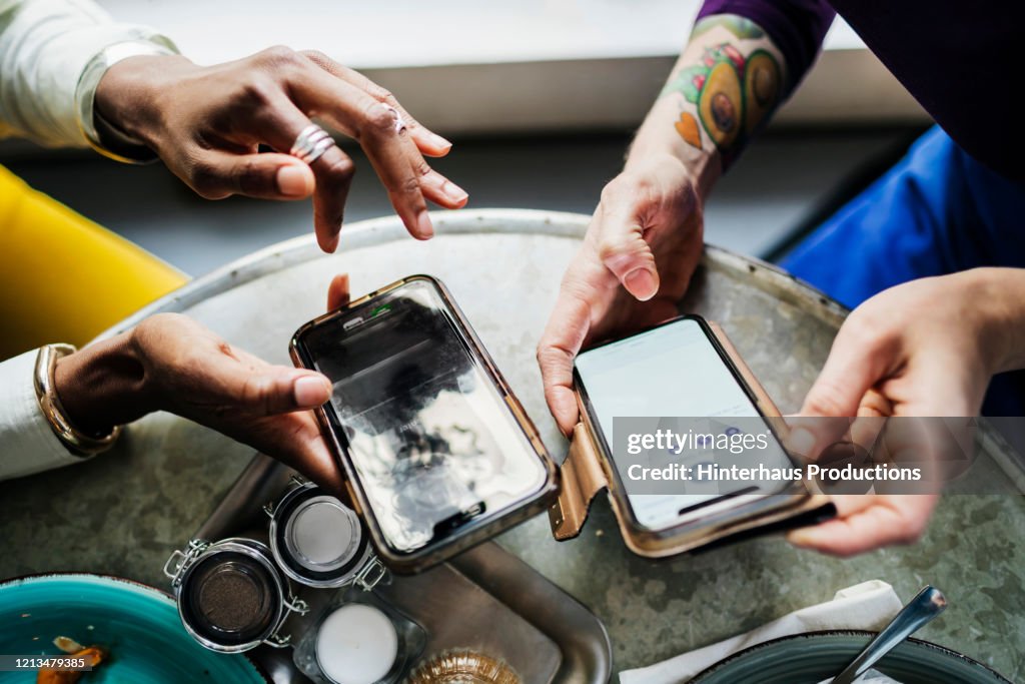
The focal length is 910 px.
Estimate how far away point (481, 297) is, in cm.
55.9
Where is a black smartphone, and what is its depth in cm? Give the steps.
Pixel: (424, 424)
Edges: (360, 298), (481, 539)
Size in the image = √((481 - 360)² + (539 - 298)²) = 270 px
Physical size ≈ 13.2 cm
Distance from the camera = focal length · physical size / size in the image = 910 · 13.2 / 270 = 44.5 cm
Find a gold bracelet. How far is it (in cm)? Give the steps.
Pixel: (57, 411)
Edges: (39, 350), (90, 456)
Size in the image = √((90 - 39)² + (456 - 350)²) = 118 px
Physical size ≈ 6.4 cm
Distance from the camera = focal length · physical size / size in the image = 910 · 6.4 / 118 = 49.4 cm
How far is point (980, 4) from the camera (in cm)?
47.9
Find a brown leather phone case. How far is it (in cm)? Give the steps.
Pixel: (684, 536)
Edges: (559, 495), (823, 495)
Size in the image = 823 - 559 = 264 px
Physical size ≈ 11.9 cm
Distance from the camera = focal length · physical size / size in the image = 910 · 11.9 / 264 = 41.0 cm
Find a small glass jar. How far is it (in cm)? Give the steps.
Pixel: (231, 594)
Edges: (170, 557), (288, 638)
Size in the image = √((288 - 170)² + (638 - 557)²) = 143 px
Physical size ≈ 7.2 cm
Distance from the camera = focal length · physical size / size in the image = 910 · 7.2 / 143 = 45.8 cm
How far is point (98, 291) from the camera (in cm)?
61.6
